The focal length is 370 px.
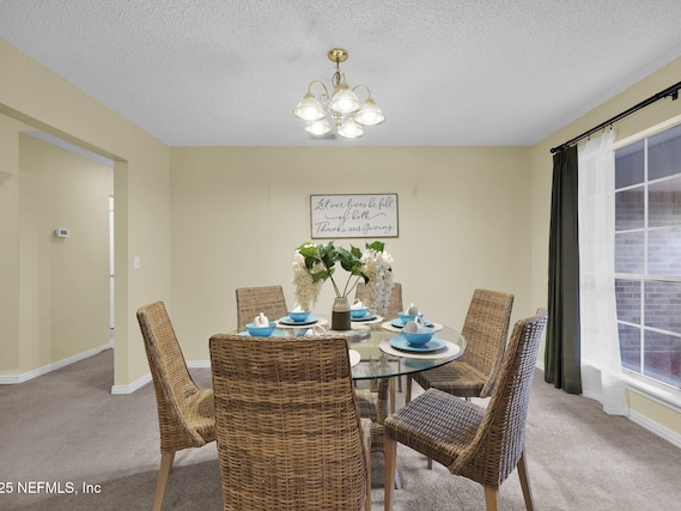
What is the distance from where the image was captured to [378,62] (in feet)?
7.47

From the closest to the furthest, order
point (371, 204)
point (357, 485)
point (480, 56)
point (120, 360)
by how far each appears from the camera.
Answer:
point (357, 485), point (480, 56), point (120, 360), point (371, 204)

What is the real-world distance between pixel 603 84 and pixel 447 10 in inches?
60.7

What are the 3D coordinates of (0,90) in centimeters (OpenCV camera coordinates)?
(-186, -91, 209)

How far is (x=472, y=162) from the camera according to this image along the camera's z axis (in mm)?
3987

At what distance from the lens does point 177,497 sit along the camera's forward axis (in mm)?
1865

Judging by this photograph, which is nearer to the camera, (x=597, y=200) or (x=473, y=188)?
(x=597, y=200)

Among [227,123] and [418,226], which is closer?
[227,123]

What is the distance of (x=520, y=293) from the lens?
396cm

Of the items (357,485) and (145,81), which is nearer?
(357,485)

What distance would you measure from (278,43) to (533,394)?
3.25m

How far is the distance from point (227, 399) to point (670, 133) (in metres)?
3.19

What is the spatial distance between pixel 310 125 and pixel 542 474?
234 centimetres

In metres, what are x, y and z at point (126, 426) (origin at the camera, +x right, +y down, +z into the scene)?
(-1.51, 1.21, 2.65)

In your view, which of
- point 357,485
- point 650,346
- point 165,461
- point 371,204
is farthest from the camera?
point 371,204

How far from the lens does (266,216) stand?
4.02m

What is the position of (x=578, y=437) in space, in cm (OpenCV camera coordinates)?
(155, 118, 235)

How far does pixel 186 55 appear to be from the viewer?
7.30 feet

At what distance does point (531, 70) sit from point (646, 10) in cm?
64

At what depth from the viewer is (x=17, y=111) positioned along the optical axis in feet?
7.27

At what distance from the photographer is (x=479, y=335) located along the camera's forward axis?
2.32 m

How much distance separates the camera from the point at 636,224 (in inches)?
107

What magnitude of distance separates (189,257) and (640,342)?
4.15 meters
